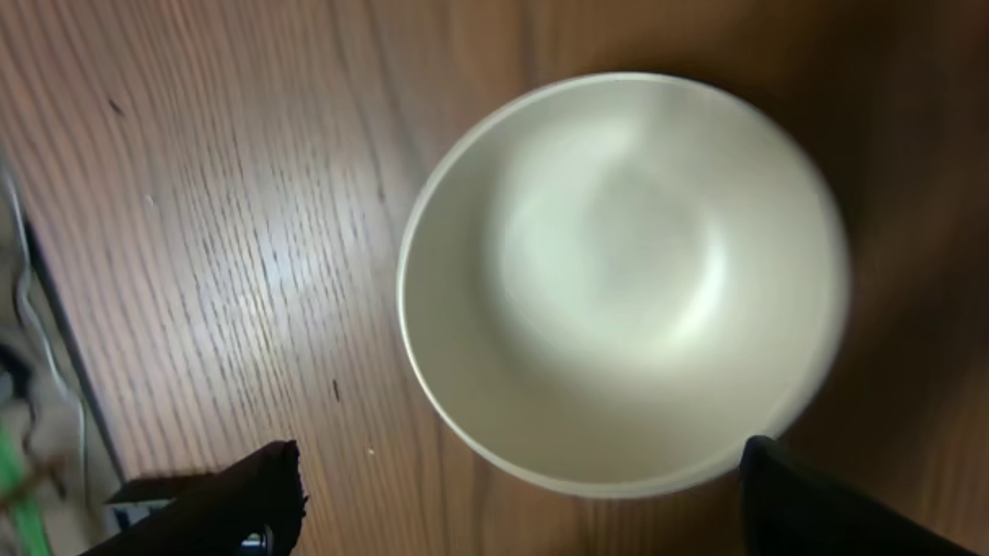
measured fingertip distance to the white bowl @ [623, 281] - 0.183 m
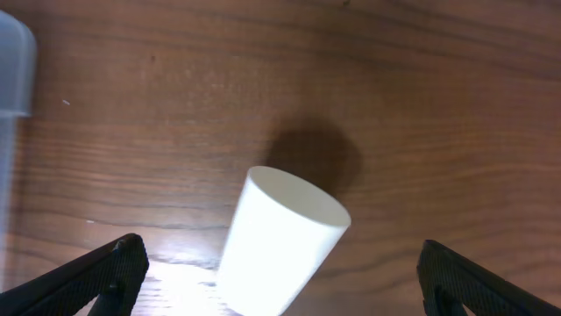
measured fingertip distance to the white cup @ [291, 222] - 0.054 m
